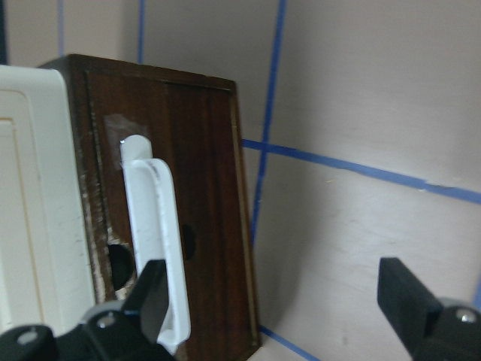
Question: Does reaching the white bar handle near (147,177) mean moving the hand left or right?
Answer: left

Question: Ignoring left-right and up-down, how far ahead of the fingers along the gripper's axis is the white bar handle near (147,177)? No need to be exact.
Answer: 141 millimeters

Question: Seen from my wrist camera, is the white bar handle near (147,177) above or below my line, and how far? No need to be exact.
Answer: up: 11 millimeters

